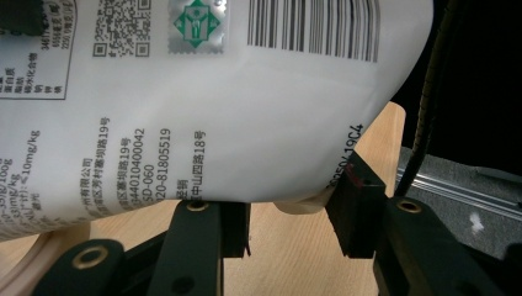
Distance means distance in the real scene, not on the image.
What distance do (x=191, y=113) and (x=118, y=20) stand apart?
28 millimetres

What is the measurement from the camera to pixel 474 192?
3.468 feet

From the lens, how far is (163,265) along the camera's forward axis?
0.164ft

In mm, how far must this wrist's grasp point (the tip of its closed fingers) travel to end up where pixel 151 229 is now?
144

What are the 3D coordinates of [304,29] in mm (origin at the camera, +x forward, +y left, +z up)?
(61, -10, 27)

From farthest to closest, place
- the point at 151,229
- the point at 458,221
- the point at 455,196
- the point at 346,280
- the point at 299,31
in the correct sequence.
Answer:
1. the point at 455,196
2. the point at 458,221
3. the point at 151,229
4. the point at 346,280
5. the point at 299,31

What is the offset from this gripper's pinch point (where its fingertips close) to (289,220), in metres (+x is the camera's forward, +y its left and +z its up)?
(0.100, -0.013, -0.050)

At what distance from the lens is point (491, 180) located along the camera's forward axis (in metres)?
1.111

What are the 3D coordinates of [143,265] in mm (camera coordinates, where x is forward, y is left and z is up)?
(65, 29, -29)

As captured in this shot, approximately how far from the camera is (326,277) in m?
0.178

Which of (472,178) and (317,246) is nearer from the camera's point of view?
(317,246)

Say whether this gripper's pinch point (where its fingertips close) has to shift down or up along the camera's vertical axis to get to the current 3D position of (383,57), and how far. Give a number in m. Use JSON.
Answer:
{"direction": "up", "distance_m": 0.029}

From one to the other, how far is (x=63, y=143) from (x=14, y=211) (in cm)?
1.8

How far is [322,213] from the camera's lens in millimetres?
220

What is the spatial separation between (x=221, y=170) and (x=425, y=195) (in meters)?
1.194

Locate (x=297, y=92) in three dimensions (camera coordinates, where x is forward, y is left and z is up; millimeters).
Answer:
(63, -8, 13)

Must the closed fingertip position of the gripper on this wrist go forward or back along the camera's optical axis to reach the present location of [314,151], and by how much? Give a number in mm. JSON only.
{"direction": "back", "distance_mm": 46}

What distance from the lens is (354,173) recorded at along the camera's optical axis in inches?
3.05

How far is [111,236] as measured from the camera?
201 millimetres

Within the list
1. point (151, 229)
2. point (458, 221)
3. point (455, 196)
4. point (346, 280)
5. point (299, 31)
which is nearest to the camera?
point (299, 31)

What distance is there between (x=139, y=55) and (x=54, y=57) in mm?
20

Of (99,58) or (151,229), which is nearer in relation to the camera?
(99,58)

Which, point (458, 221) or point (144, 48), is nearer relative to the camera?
point (144, 48)

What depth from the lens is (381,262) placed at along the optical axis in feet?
0.238

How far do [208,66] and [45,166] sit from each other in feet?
0.146

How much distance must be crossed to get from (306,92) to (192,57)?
0.028m

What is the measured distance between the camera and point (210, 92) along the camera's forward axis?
62mm
